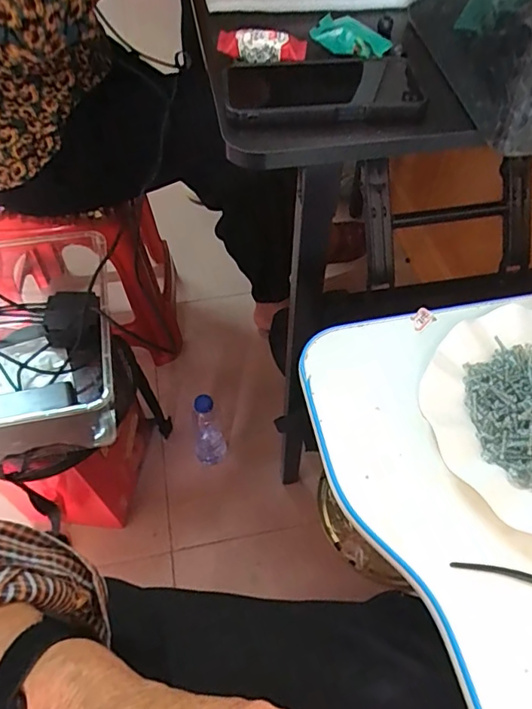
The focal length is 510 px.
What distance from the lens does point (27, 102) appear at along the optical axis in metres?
0.665

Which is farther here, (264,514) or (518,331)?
(264,514)

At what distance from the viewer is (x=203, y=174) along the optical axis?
2.674 feet

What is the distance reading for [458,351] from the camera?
1.259 ft

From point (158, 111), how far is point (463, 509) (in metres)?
0.638

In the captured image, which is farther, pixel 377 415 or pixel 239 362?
pixel 239 362

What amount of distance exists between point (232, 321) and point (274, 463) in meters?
0.388

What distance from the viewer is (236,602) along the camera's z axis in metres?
0.443

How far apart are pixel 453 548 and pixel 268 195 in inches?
28.19

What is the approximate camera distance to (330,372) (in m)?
0.398

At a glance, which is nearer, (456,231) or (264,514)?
(264,514)

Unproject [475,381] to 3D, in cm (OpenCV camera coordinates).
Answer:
(15.3, 2.0, 36.9)

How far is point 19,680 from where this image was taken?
0.234 metres

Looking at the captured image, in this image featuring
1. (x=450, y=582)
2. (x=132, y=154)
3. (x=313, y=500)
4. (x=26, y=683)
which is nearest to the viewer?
(x=26, y=683)

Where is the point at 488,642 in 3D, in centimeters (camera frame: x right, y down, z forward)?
(12.8, 16.5, 29.1)

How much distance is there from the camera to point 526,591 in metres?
0.303

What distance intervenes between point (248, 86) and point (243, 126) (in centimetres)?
7.3

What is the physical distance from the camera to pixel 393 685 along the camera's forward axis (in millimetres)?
381

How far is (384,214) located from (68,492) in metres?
0.683

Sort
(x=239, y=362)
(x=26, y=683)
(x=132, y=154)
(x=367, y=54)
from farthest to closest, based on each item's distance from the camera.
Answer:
(x=239, y=362) → (x=132, y=154) → (x=367, y=54) → (x=26, y=683)

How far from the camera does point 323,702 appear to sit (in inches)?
15.17

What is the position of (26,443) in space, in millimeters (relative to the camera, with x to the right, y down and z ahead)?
(-323, 121, 686)

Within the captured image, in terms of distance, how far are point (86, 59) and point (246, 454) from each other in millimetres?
750
